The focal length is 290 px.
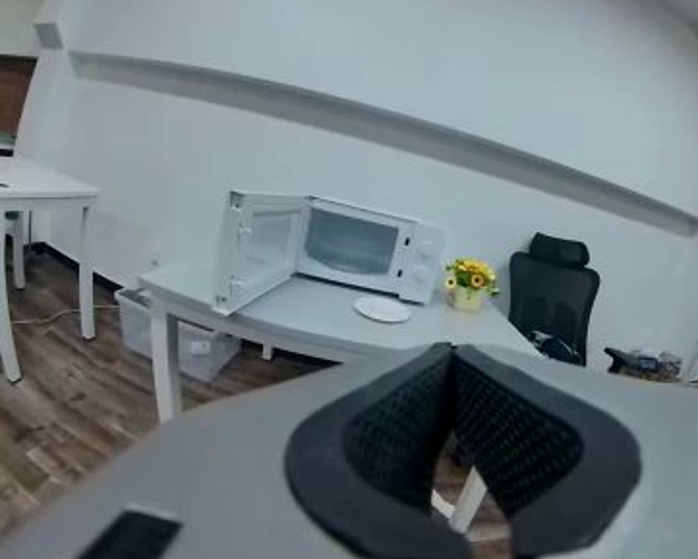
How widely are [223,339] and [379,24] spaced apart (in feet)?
6.024

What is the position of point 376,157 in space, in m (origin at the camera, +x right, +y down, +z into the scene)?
(0.120, -0.647, 1.491)

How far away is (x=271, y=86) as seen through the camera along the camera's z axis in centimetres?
140.3

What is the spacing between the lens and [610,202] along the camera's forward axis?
1.327m

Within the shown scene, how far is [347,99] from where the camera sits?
4.264 feet

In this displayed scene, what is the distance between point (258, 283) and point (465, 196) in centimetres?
120.8

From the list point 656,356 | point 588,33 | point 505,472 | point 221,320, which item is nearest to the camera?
point 505,472

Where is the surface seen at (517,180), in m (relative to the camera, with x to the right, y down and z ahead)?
(0.940, -0.546, 1.402)

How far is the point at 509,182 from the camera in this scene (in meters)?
1.412

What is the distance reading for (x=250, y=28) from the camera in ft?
4.154

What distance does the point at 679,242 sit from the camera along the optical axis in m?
1.290

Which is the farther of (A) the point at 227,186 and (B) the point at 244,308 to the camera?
(A) the point at 227,186

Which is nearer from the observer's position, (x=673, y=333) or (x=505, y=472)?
(x=505, y=472)

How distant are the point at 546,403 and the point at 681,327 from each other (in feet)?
9.809

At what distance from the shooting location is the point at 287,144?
1544 millimetres

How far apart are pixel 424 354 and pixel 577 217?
6.239 feet

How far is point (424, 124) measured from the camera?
1.346 metres

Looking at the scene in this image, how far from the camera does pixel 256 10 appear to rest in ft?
4.052

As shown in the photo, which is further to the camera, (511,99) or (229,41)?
(229,41)

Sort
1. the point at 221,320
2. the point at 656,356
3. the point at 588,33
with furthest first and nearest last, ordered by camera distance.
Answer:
the point at 656,356 → the point at 588,33 → the point at 221,320

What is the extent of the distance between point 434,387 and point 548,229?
1.784 metres

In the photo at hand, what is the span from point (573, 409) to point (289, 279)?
0.908 m

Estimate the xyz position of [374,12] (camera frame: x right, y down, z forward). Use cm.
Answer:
(2.3, -135.9, 114.7)
